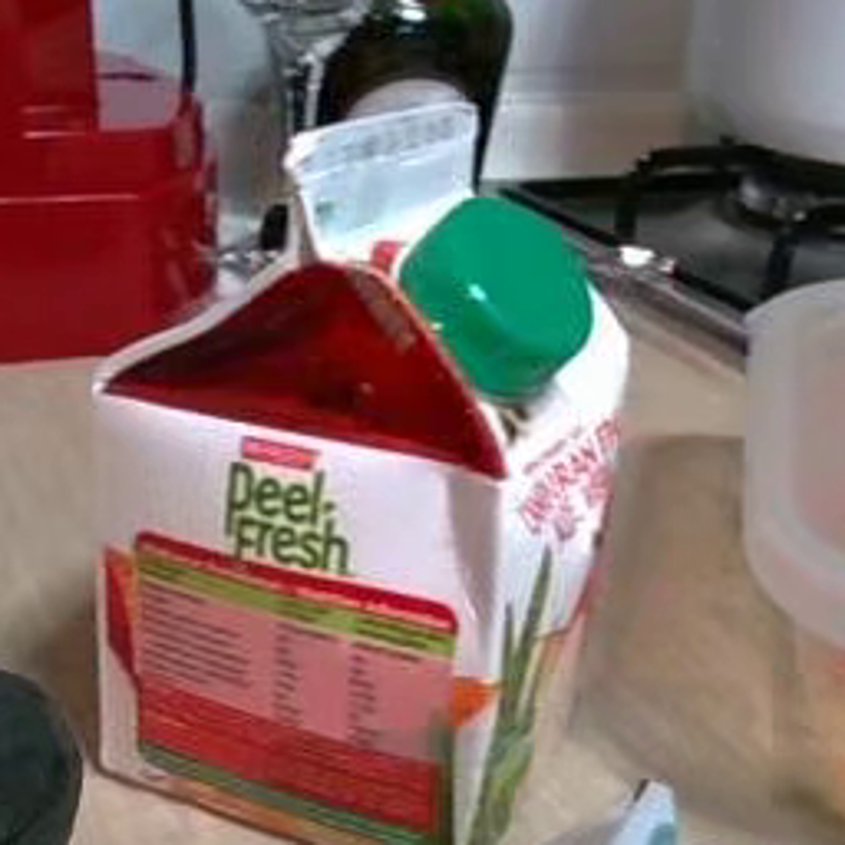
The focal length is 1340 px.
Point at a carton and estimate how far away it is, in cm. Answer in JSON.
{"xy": [351, 546], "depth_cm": 19.4}
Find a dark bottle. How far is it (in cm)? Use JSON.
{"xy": [434, 41], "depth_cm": 52.4}
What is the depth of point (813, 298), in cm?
31.7
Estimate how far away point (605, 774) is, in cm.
24.3
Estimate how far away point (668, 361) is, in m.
0.449
